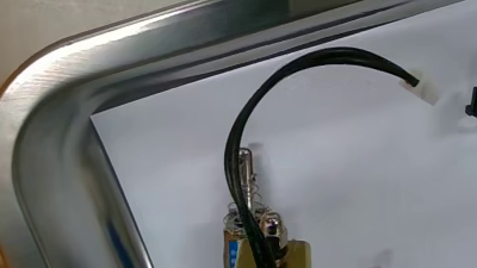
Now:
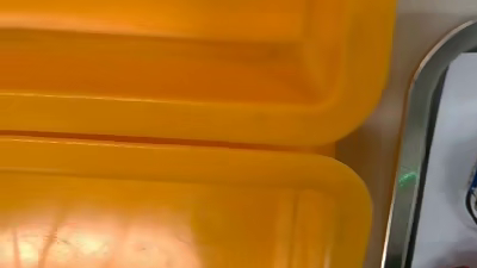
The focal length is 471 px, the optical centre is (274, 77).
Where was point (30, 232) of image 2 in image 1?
out of view
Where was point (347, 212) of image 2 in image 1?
out of view
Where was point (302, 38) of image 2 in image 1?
out of view
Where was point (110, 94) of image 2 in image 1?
out of view
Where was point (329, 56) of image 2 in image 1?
out of view
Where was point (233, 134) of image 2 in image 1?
out of view
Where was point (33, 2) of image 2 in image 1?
out of view
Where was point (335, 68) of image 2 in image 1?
out of view
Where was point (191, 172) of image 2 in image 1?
out of view
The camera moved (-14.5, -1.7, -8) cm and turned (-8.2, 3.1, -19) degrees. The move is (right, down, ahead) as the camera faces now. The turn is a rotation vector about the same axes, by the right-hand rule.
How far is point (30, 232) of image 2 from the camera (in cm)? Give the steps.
Same point in image 1: out of view, so can't triangulate
Estimated depth ≈ 24.8 cm
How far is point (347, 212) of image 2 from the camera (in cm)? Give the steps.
Same point in image 1: out of view, so can't triangulate
Estimated depth ≈ 17.7 cm
